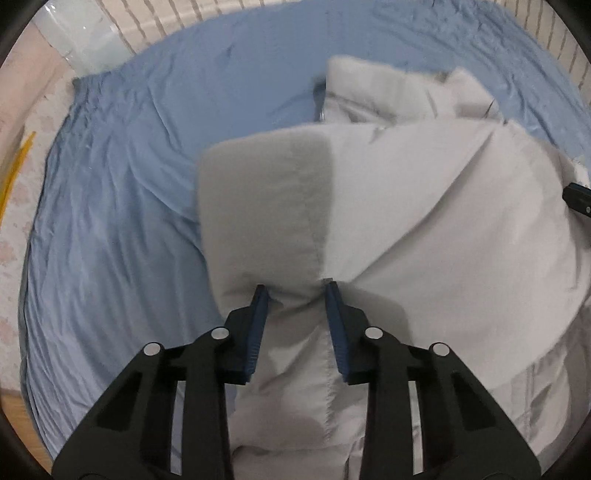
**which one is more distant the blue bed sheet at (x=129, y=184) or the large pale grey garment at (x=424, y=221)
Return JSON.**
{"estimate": "blue bed sheet"}

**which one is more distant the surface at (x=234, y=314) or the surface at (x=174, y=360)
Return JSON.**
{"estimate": "surface at (x=234, y=314)"}

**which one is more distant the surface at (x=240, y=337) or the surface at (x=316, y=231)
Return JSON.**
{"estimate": "surface at (x=316, y=231)"}

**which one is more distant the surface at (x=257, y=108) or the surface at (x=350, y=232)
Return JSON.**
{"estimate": "surface at (x=257, y=108)"}

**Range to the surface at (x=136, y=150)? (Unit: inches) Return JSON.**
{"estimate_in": 11.3}

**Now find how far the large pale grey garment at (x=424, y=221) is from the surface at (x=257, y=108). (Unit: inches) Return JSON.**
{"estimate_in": 10.4}

